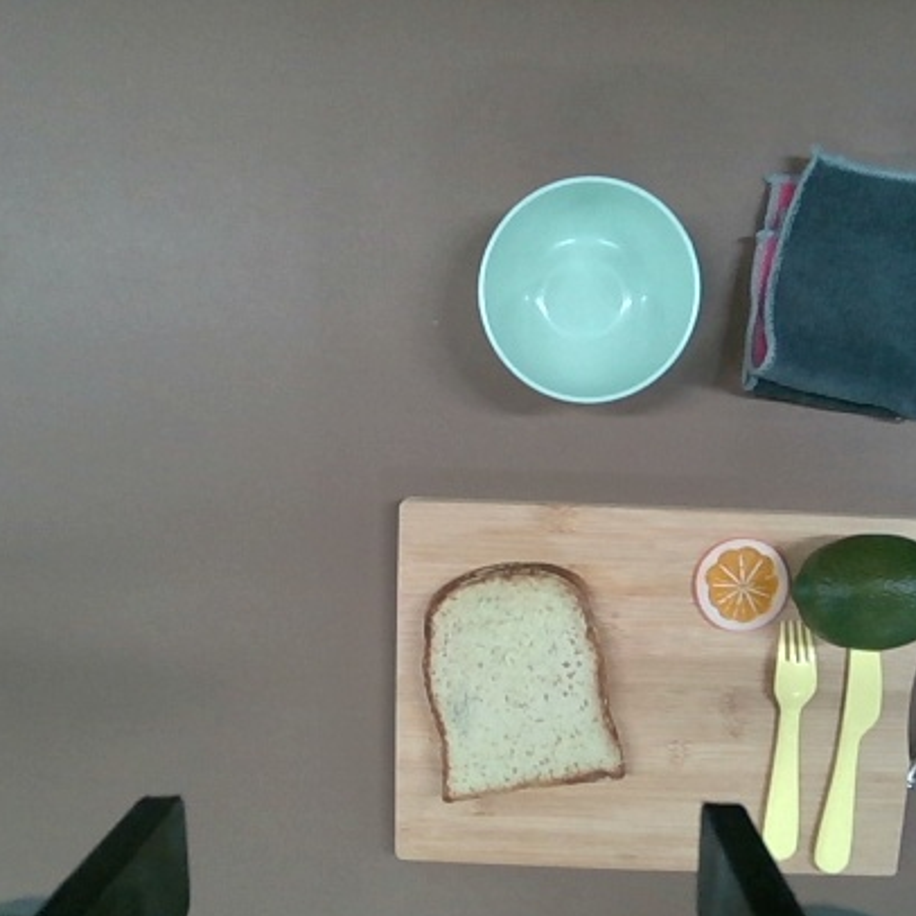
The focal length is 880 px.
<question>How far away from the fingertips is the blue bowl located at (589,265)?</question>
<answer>40.4 centimetres.</answer>
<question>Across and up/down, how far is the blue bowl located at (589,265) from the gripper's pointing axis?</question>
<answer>Right: 6.2 centimetres / up: 16.0 centimetres.</answer>
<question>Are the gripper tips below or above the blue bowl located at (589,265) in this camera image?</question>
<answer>Below.</answer>
